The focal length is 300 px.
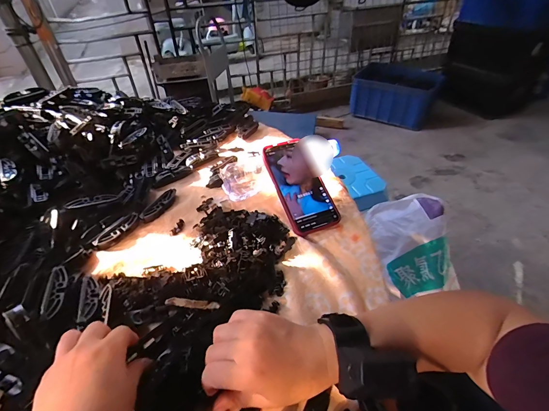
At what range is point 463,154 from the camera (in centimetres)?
218.0

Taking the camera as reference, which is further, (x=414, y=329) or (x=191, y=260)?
(x=191, y=260)

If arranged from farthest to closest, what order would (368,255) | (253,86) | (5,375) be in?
1. (253,86)
2. (368,255)
3. (5,375)

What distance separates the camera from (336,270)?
1.280 ft

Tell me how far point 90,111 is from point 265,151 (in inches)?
14.56

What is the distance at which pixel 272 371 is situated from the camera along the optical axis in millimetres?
248

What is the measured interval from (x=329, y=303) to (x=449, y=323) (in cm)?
12.5

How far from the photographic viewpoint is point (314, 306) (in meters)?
0.36

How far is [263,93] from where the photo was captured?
259.5 centimetres

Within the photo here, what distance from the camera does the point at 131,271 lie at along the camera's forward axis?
1.306 feet

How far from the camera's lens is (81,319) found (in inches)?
12.75

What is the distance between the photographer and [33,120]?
0.54 m

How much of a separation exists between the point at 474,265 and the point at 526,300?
279mm

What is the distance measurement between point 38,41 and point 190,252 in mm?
2117

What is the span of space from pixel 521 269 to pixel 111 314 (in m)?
1.61

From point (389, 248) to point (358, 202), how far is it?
289mm

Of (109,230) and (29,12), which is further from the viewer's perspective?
(29,12)

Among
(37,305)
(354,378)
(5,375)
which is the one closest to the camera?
(354,378)

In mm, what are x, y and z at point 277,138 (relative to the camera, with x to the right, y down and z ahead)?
(6, -149, 662)

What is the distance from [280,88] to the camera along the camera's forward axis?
2783 millimetres

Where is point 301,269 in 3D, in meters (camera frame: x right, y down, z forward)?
(0.036, 0.086, 0.402)

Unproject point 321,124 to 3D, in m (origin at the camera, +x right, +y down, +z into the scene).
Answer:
(0.387, -0.666, 2.466)

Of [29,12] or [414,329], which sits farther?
[29,12]
